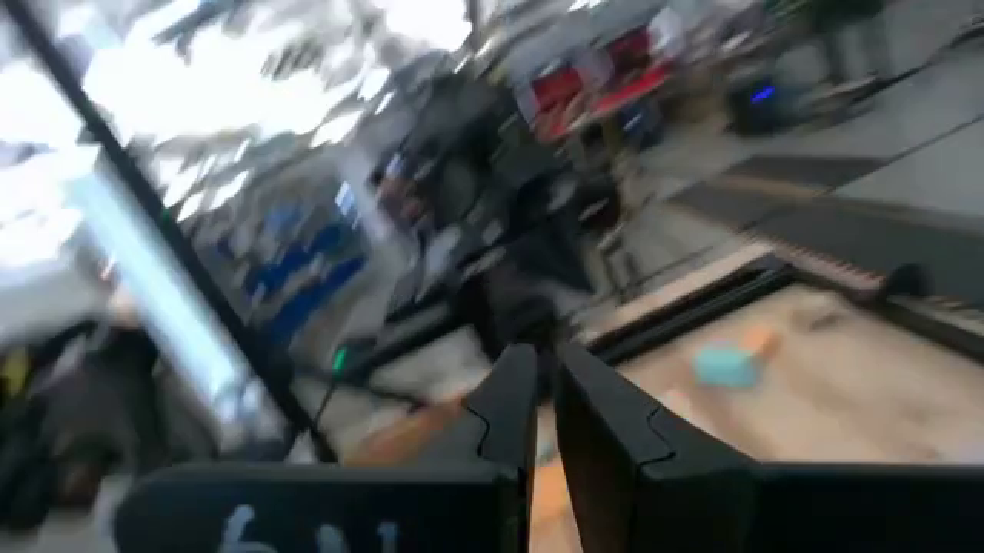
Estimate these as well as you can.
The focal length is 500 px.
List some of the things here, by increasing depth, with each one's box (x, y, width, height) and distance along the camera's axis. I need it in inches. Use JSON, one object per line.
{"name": "orange block", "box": [530, 459, 40, 71], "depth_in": 20.8}
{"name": "teal block", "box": [693, 346, 65, 43], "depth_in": 23.0}
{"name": "orange block", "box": [740, 326, 40, 37], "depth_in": 23.5}

